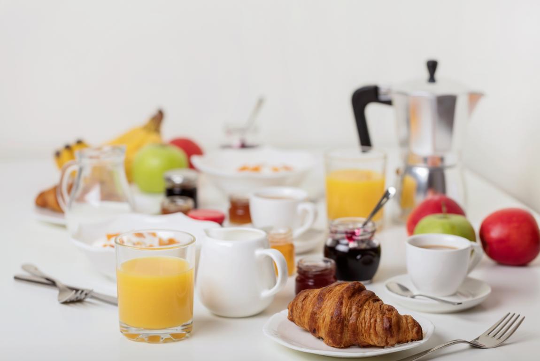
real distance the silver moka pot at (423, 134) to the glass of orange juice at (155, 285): 0.6 m
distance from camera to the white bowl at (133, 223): 1.2 m
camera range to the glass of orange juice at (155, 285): 1.0 m
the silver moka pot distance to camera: 1.4 m
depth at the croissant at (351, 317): 1.0 m
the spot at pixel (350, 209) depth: 1.4 m
